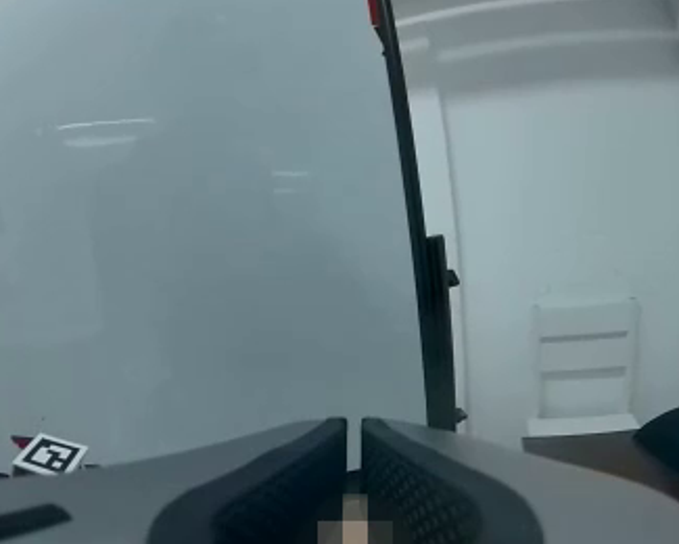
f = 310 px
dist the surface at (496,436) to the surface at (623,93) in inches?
52.3 inches.
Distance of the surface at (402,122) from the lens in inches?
14.5 inches.
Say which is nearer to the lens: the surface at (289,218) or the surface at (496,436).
The surface at (289,218).
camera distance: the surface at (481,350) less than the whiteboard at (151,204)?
No.
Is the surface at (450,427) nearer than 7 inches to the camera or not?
No.
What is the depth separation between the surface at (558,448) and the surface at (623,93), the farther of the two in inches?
11.5 inches.
